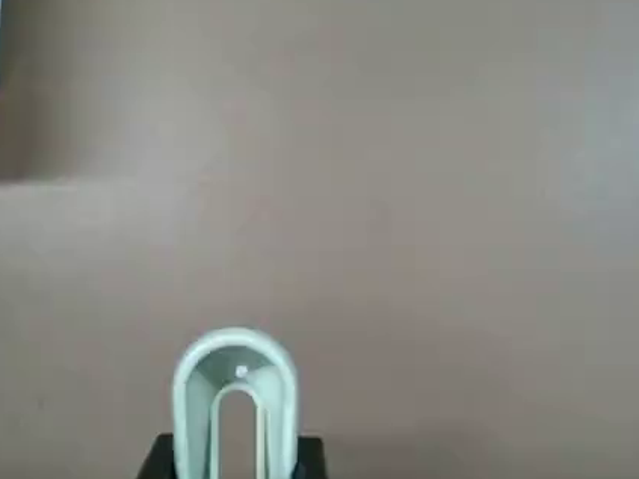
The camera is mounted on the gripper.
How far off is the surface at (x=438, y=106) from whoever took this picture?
About 12.3 in
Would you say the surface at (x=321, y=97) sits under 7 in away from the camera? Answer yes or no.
No
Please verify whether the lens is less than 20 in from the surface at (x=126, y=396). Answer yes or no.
Yes
